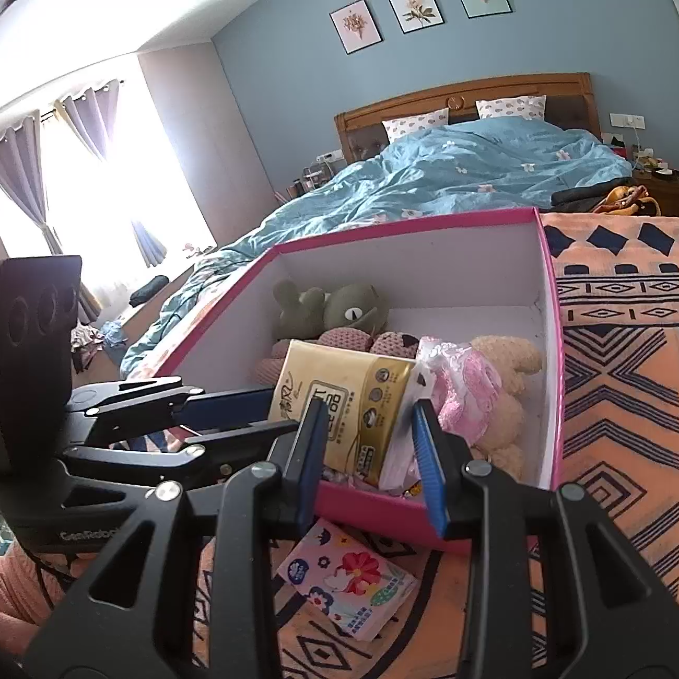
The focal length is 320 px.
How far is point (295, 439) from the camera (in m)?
0.092
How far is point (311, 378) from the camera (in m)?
0.138
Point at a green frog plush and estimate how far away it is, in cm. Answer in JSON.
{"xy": [339, 308], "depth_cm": 30.6}
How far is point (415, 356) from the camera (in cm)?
22.6
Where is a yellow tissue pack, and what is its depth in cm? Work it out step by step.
Pixel: (344, 402)
Edges: (330, 468), (363, 352)
Span in pixels = √((363 - 330)² + (468 - 352)²) = 121 px
Real span ≈ 4.9 cm
Depth = focal length × real span / span in pixels = 320 × 4.9 / 121 = 13.0 cm
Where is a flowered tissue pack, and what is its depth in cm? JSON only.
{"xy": [349, 585], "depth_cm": 14.0}
